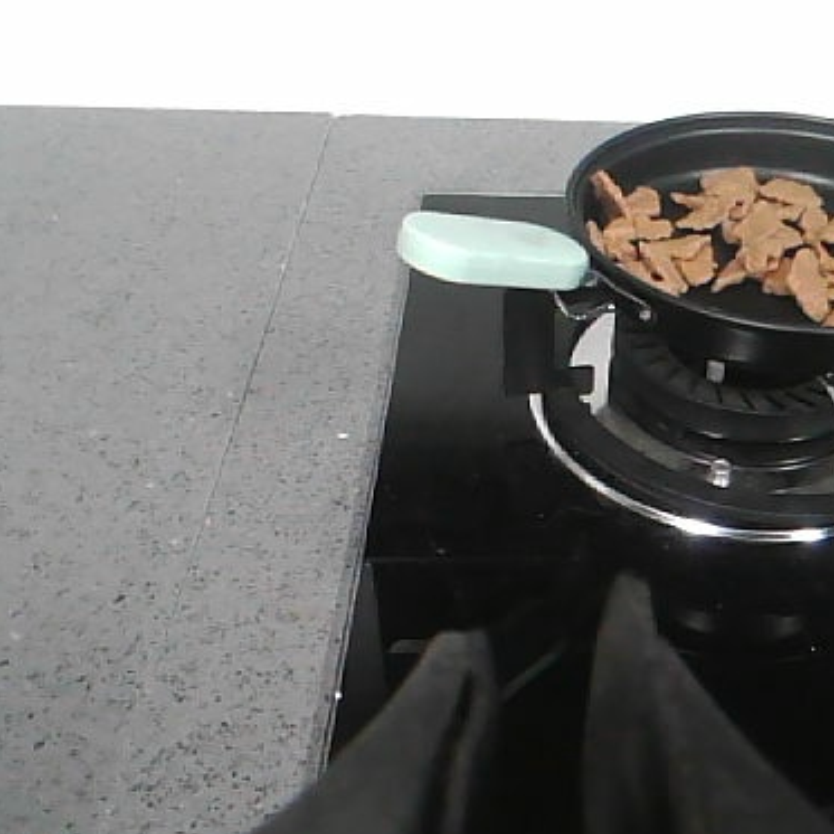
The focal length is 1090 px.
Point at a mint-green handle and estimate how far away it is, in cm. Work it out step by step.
Position in the image: (475, 251)
Endpoints: (397, 241), (590, 264)
Apparent size = √((590 − 397)² + (264 − 241)²) = 194 px
Actual size ≈ 6.2 cm
Depth = focal length × actual size ÷ apparent size = 1090 × 6.2 ÷ 194 = 34.8 cm
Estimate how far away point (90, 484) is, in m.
0.419
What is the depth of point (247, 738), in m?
0.336
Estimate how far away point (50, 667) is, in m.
0.355
